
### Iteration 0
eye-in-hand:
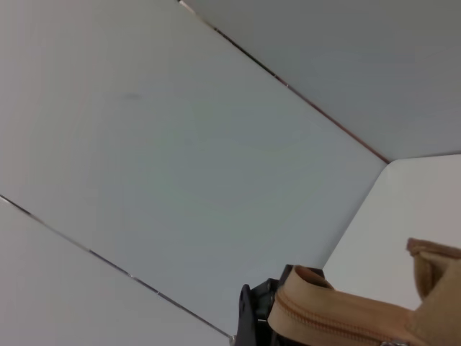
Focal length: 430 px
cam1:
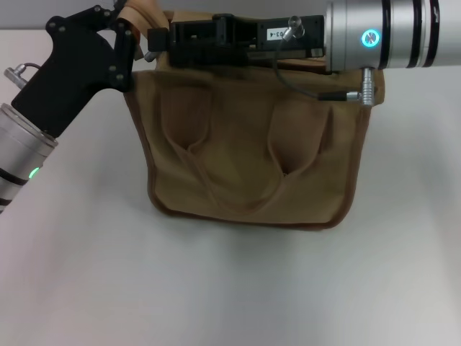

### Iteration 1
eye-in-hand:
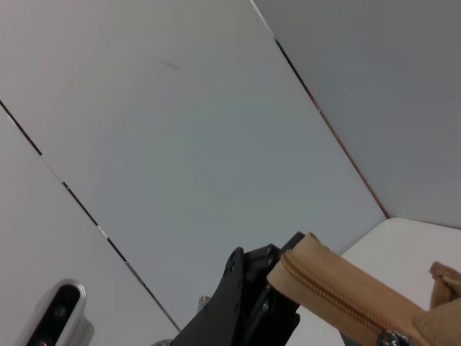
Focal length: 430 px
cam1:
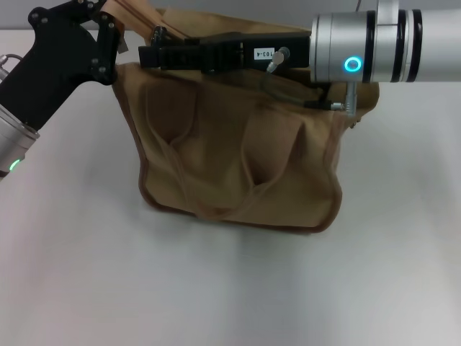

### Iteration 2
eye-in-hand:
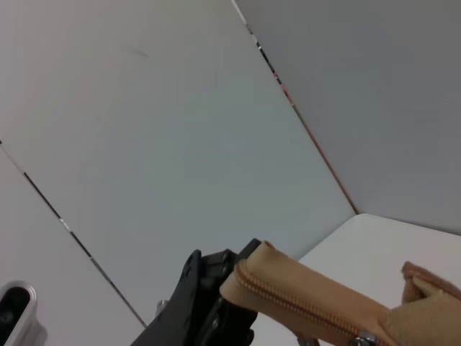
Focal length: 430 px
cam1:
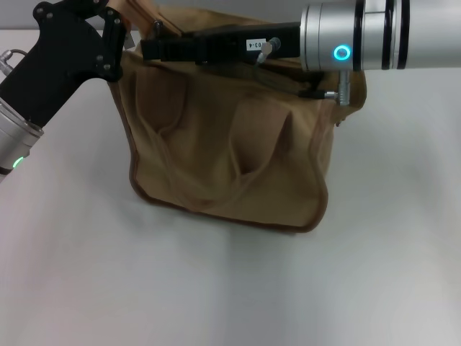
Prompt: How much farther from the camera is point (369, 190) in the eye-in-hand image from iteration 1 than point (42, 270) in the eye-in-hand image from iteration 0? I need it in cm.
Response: 10.4 centimetres

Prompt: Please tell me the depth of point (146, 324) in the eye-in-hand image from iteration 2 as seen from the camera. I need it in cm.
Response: 68.3 centimetres

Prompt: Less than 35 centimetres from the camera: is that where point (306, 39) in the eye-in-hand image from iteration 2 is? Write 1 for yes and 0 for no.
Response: 0

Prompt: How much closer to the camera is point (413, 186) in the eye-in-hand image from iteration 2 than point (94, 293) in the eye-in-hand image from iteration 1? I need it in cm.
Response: 8.7 centimetres

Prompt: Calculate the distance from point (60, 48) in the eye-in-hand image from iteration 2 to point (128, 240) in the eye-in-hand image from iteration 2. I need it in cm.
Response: 28.8 centimetres

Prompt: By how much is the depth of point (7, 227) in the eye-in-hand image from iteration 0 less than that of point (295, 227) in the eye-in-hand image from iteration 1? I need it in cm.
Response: 9.6 centimetres

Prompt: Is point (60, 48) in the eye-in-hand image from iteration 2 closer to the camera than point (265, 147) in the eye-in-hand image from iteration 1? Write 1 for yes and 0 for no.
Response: 1

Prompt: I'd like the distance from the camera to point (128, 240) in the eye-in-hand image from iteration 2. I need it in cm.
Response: 66.0 centimetres

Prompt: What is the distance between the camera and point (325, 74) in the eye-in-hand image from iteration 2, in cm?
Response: 58.4 centimetres

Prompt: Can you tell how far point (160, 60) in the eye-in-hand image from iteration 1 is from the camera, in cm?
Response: 65.4 centimetres

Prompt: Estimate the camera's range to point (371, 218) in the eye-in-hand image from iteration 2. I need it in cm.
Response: 71.3 centimetres

